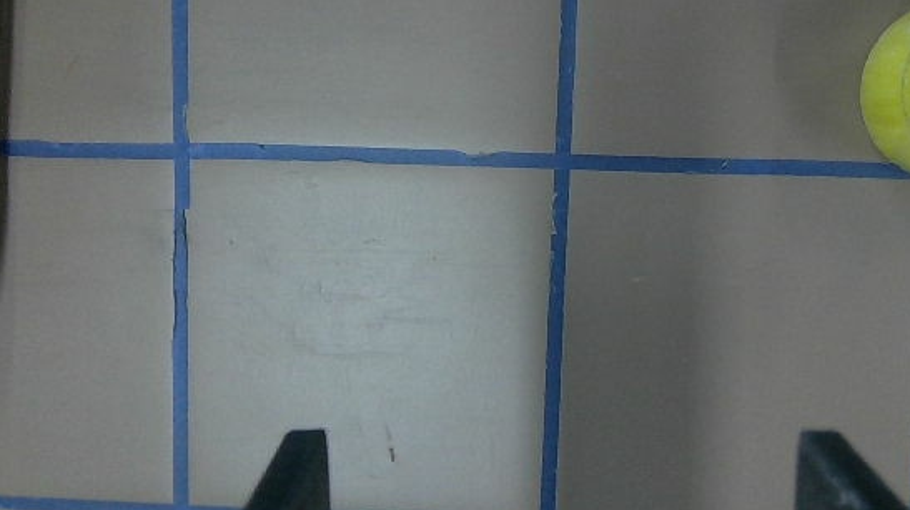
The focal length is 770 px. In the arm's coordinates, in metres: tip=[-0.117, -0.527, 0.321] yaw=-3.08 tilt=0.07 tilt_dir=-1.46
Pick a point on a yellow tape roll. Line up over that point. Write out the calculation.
Yellow tape roll: at (909, 135)
Going straight down, the gripper lands at: (523, 241)
Offset right in the image ≈ 0.221 m
Offset up in the image ≈ 0.062 m
Image right, in the arm's axes = (cos(yaw), sin(yaw)) = (cos(-3.08), sin(-3.08)) = (-0.998, -0.062)
Image up, in the arm's axes = (-sin(yaw), cos(yaw)) = (0.062, -0.998)
Move = offset right × image right + offset up × image up = 0.221 × (-0.998, -0.062) + 0.062 × (0.062, -0.998) = (-0.217, -0.076) m
New position = tip + move = (-0.117, -0.527) + (-0.217, -0.076) = (-0.334, -0.603) m
Length of the move = √((-0.217)² + (-0.076)²) = 0.230 m
Already lined up (within 0.02 m)? 0.230 ≥ 0.02, so no
